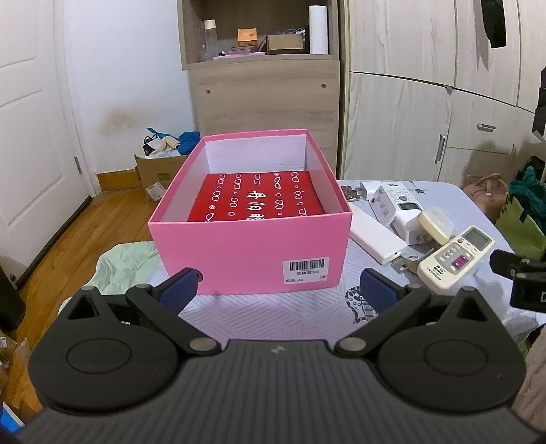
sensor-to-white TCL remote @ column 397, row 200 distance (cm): 42
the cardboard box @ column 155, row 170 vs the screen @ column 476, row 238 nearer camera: screen
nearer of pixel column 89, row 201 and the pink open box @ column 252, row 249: pink open box @ column 252, row 249
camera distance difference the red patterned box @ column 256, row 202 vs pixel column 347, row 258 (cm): 8
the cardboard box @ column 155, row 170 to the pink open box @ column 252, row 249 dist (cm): 90
